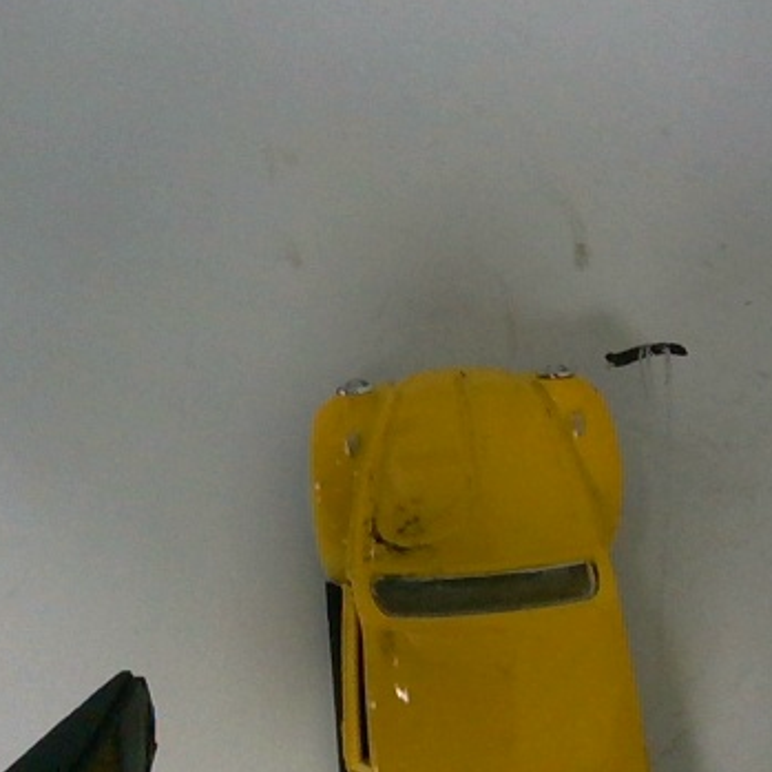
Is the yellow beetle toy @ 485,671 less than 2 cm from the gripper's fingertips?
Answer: Yes
